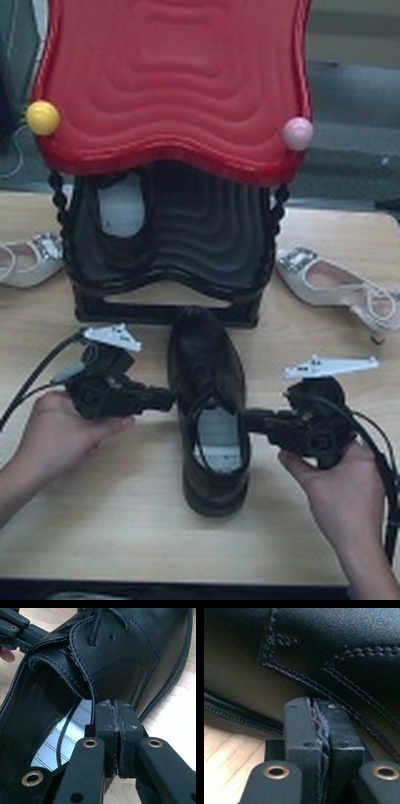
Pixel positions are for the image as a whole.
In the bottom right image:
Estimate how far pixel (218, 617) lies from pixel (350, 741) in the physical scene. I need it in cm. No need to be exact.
6cm

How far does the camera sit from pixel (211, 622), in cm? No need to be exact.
10cm

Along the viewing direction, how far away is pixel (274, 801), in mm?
61mm

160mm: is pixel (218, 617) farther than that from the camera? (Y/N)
N

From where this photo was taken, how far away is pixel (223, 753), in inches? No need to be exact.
6in

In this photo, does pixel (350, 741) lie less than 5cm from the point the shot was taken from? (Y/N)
N

